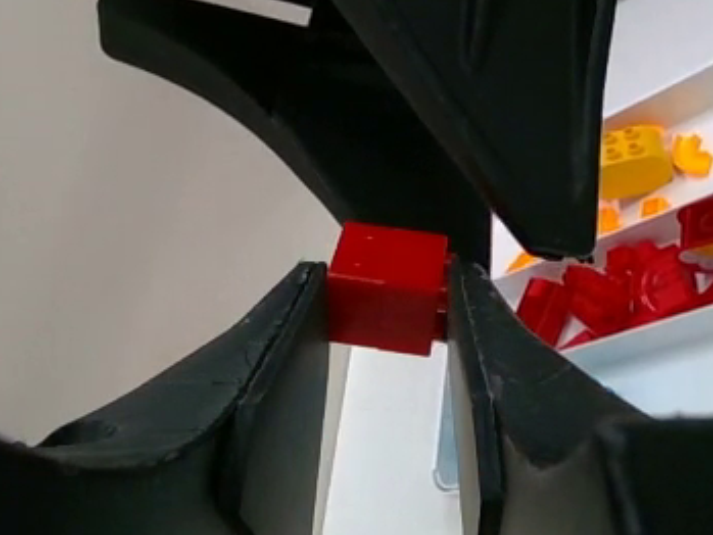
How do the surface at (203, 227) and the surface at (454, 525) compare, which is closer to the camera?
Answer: surface at (454, 525)
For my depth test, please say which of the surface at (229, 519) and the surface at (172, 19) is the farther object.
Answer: surface at (172, 19)
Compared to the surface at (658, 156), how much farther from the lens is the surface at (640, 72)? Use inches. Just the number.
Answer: 4
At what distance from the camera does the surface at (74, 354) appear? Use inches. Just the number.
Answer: 24
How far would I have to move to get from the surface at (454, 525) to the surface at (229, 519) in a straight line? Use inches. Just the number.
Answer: 21
